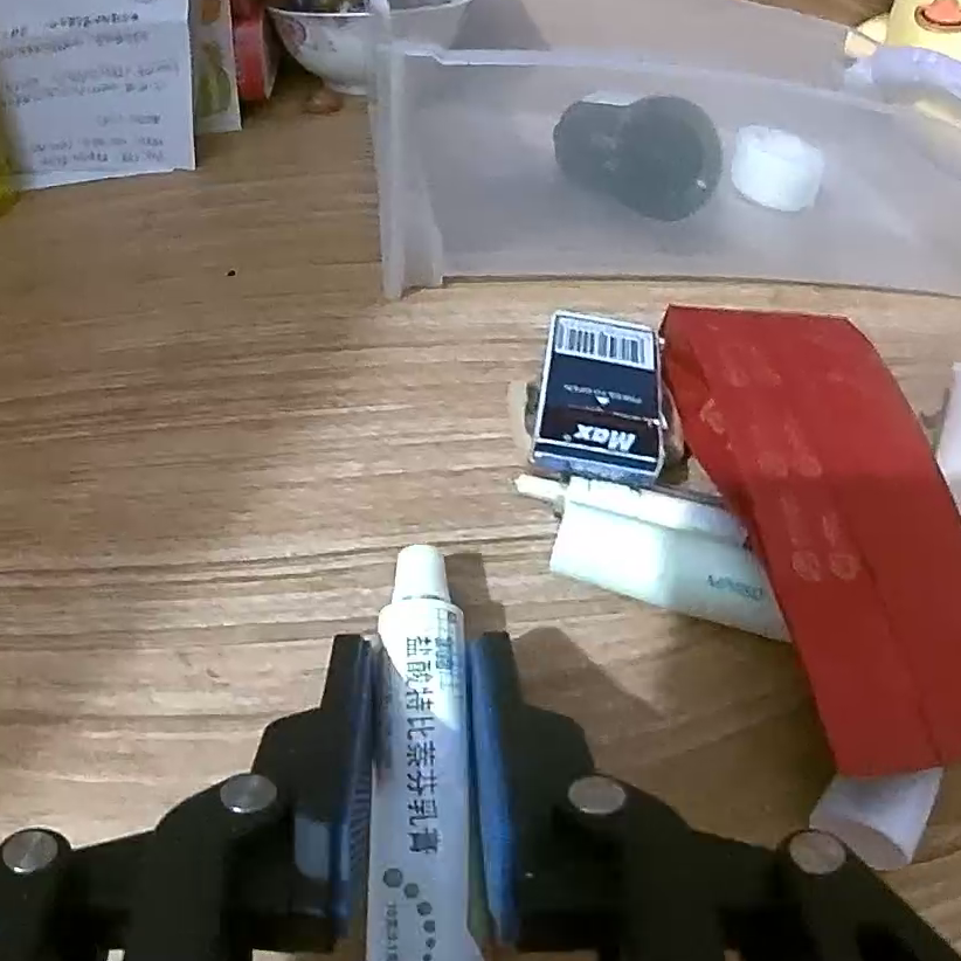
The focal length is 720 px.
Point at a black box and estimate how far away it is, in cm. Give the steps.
Pixel: (602, 412)
Edge pixels: (540, 388), (661, 407)
Size in the image = √((661 - 540)² + (407 - 388)²) = 122 px
True size ≈ 2.8 cm
Distance = focal length × true size / size in the image = 720 × 2.8 / 122 = 16.5 cm
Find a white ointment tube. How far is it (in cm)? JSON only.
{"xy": [419, 773], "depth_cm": 9.4}
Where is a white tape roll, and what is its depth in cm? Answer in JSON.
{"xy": [776, 168], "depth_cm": 18.8}
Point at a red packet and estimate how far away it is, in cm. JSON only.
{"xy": [834, 526], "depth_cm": 12.2}
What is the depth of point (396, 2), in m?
0.270
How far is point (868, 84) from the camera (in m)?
0.294
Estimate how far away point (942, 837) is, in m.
0.102
